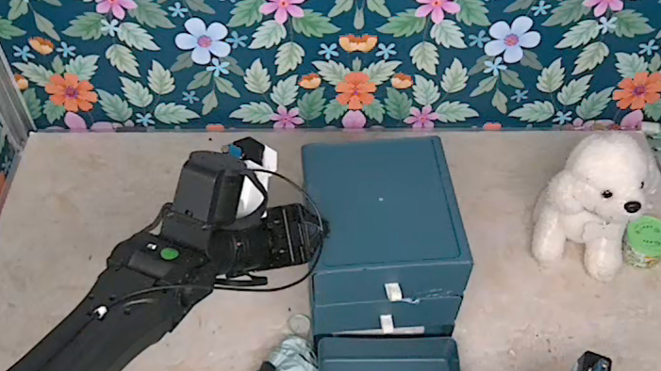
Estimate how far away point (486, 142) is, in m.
1.223
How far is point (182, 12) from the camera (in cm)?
107.5
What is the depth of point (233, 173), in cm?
65.1
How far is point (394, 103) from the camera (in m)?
1.217
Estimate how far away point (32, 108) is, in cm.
122.9
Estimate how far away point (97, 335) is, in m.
0.525
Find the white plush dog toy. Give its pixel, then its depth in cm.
(607, 182), 92.3 cm
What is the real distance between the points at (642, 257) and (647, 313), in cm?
8.4
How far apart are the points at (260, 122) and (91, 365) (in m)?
0.783
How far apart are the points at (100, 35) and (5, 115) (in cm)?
25.4
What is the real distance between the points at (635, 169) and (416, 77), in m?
0.392
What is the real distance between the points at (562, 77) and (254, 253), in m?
0.724
